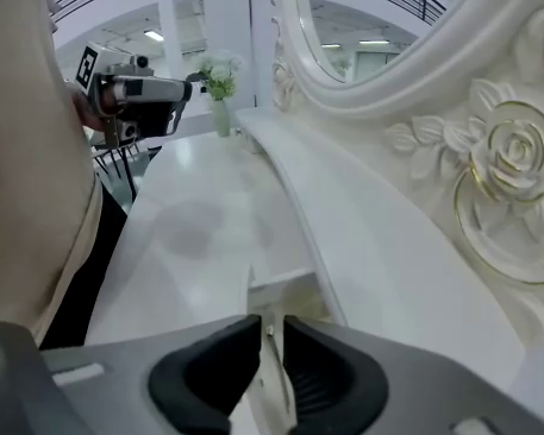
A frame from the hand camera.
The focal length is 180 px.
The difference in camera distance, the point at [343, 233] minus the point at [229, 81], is -32.4cm.
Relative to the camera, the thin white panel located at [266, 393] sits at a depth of 12.7cm.
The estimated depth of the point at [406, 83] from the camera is 12.8cm.
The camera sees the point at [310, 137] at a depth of 32.1cm.
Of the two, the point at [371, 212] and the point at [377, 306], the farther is the point at [371, 212].
